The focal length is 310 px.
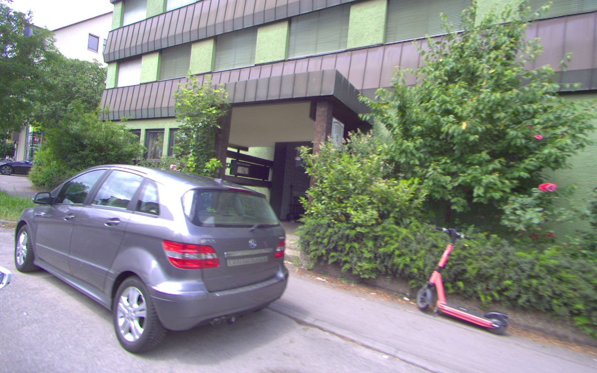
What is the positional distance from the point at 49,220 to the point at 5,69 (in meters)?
8.96

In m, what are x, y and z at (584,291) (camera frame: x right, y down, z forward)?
(3.60, 1.18, 3.89)

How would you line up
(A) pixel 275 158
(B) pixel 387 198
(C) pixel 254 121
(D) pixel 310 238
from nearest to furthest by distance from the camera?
(B) pixel 387 198 → (D) pixel 310 238 → (C) pixel 254 121 → (A) pixel 275 158

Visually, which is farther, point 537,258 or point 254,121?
point 254,121

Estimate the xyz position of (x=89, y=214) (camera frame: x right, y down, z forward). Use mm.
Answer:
(-2144, 191, 3129)

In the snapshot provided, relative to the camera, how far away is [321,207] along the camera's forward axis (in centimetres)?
581

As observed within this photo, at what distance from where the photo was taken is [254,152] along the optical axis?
1031 cm

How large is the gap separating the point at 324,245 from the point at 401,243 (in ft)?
4.47

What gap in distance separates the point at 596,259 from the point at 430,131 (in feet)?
11.0

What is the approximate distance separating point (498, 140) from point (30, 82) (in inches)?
528

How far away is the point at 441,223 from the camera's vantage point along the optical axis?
728 cm

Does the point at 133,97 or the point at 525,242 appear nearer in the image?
the point at 525,242

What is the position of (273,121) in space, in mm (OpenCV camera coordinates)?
(-600, -1618, 7053)

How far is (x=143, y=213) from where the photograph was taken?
112 inches

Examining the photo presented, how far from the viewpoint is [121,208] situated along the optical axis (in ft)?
11.6

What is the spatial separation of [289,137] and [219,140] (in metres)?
2.13

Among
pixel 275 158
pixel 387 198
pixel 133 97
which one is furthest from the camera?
pixel 133 97

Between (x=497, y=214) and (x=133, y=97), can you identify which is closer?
(x=497, y=214)

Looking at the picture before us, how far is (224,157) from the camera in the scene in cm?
796

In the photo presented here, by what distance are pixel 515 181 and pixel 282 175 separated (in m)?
6.57

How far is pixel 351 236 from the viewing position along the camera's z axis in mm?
5370

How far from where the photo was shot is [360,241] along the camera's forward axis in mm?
5444

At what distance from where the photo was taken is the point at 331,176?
601cm
